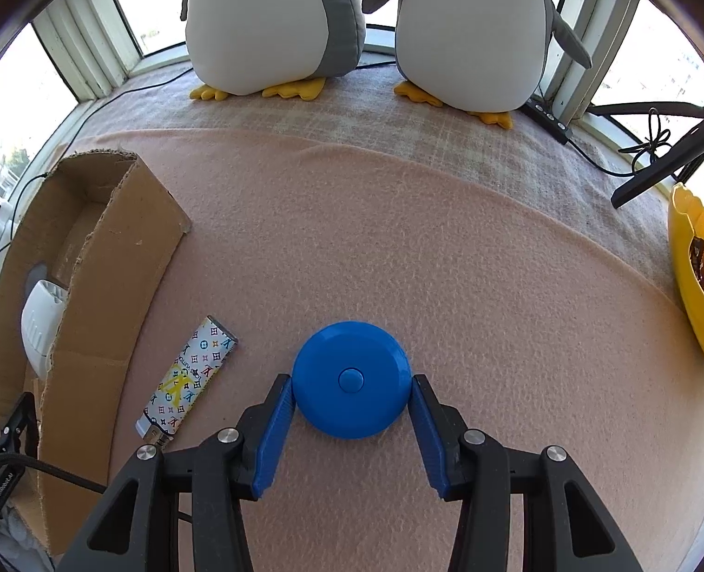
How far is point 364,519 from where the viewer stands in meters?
0.103

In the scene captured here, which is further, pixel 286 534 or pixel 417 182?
pixel 417 182

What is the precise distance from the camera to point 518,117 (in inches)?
8.06

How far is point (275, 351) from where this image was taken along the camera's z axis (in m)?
0.134

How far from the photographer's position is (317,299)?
143 millimetres

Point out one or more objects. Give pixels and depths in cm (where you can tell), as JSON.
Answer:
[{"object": "box", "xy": [94, 272]}, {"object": "patterned lighter", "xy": [189, 379], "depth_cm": 12.0}, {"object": "black stand", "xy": [661, 170]}, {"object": "yellow bowl", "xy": [688, 268]}, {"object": "blue round disc", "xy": [352, 379], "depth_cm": 10.9}]

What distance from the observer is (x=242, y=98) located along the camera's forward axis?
218 millimetres

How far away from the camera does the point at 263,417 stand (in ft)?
0.275

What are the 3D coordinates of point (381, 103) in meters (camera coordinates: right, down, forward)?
(0.024, -0.152, 0.204)

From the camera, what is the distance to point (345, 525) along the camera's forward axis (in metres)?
0.102

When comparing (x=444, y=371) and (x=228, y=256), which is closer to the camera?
(x=444, y=371)

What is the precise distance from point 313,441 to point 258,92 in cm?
28.8

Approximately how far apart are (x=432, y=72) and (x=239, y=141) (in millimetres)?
159

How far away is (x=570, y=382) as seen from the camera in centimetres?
12.2

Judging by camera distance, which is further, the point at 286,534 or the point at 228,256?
the point at 228,256

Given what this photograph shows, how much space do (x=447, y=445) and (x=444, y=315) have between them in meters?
0.076

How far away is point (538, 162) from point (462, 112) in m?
0.077

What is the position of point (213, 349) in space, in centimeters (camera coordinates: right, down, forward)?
(-6.8, 3.0, 12.5)
